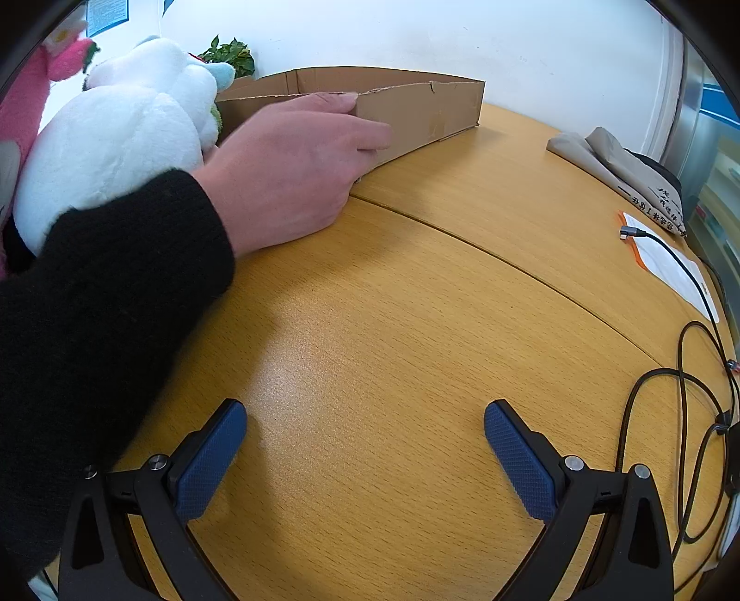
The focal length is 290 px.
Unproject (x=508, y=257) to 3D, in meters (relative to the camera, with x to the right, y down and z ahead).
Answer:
(0.102, -0.043, 0.182)

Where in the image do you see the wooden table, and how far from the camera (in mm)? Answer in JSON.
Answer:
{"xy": [416, 324], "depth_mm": 150}

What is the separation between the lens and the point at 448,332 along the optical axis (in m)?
0.146

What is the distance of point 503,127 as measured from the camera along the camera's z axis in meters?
0.422

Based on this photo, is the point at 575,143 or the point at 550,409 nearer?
the point at 550,409

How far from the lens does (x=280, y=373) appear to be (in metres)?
0.132

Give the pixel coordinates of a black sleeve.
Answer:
(93, 296)

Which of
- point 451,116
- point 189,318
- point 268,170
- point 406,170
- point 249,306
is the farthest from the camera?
point 451,116

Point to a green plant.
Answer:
(231, 56)

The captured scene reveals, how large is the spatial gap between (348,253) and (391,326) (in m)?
0.062

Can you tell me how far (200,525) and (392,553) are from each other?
8.5 cm

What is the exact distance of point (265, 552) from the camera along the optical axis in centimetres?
8.2

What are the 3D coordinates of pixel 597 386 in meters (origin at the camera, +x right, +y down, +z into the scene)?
(0.135, 0.040, 0.122)

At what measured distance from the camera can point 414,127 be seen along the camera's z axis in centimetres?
25.4

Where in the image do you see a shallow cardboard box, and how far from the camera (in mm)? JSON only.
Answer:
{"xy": [416, 111], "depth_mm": 237}

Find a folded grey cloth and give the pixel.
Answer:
(615, 167)

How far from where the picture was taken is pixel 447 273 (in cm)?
17.1

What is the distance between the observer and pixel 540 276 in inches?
6.76

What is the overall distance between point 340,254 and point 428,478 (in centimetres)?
14.0

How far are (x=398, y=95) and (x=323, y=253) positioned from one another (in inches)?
6.72

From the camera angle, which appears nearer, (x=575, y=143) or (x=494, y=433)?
(x=494, y=433)

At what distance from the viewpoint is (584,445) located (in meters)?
0.104
